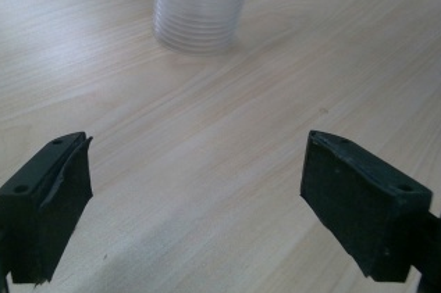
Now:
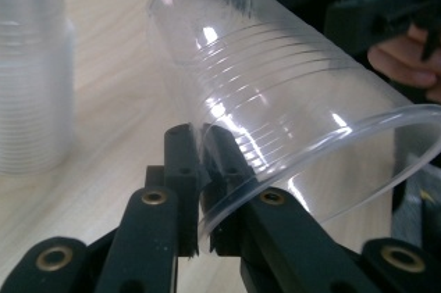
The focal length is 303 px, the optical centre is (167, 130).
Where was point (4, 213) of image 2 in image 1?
[183, 77]
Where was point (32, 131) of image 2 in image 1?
[216, 6]
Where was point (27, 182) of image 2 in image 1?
[198, 60]
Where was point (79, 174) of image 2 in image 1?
[241, 62]
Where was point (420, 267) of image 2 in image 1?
on the gripper
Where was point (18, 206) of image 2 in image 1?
[193, 74]
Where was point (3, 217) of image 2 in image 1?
[182, 79]
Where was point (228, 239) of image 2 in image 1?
on the gripper
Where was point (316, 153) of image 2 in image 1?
out of view
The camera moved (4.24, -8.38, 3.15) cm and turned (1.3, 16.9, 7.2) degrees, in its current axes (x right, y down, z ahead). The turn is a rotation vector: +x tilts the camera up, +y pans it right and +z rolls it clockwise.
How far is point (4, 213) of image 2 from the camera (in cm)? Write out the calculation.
Same point in image 1: (183, 77)
Lens distortion: small
Corrected for the turn = (183, 77) rotated by (-1.3, -16.9, -7.2) degrees = (86, 87)
Parallax in y = 87 - 213 = -126 px
Pixels from centre = 87 - 130 = -43 px
Depth = (focal length * move down - pixels from centre * move ahead) / parallax = (303 * (-8.38) - (-43) * 3.15) / (-126) = (-2539.14 - (-135.45)) / (-126) = -2403.69 / (-126) = 19.1 cm
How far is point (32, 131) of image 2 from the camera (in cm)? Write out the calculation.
Same point in image 1: (216, 6)
Lens distortion: small
Corrected for the turn = (216, 6) rotated by (-1.3, -16.9, -7.2) degrees = (111, 14)
Parallax in y = 14 - 131 = -117 px
Pixels from centre = 14 - 130 = -116 px
Depth = (focal length * move down - pixels from centre * move ahead) / parallax = (303 * (-8.38) - (-116) * 3.15) / (-117) = (-2539.14 - (-365.4)) / (-117) = -2173.74 / (-117) = 18.6 cm
